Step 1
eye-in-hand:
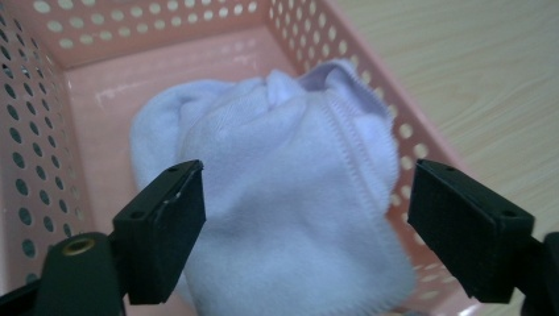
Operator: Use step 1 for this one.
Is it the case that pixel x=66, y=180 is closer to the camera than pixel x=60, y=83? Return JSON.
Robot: {"value": true}
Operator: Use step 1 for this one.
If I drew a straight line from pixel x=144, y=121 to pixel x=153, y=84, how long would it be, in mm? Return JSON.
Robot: {"value_mm": 53}
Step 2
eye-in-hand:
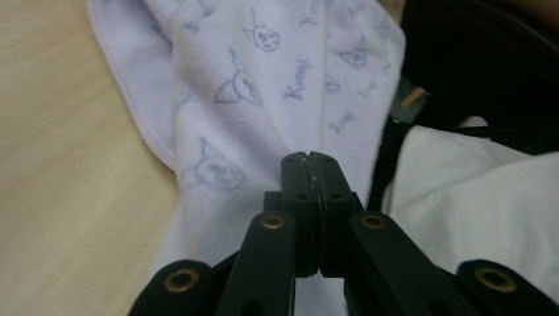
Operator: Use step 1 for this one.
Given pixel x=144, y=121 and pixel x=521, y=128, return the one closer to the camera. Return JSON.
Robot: {"value": "pixel x=144, y=121"}
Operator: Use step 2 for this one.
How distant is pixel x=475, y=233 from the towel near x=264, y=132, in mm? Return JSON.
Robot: {"value_mm": 210}
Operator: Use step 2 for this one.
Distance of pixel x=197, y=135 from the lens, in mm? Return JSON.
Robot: {"value_mm": 121}
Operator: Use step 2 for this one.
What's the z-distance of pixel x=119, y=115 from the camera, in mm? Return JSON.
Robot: {"value_mm": 147}
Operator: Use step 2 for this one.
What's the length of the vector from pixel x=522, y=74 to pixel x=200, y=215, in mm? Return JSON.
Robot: {"value_mm": 432}
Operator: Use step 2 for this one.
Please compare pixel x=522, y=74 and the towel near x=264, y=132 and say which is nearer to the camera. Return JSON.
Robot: {"value": "towel near x=264, y=132"}
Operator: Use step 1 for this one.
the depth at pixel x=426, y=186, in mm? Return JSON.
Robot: {"value_mm": 90}
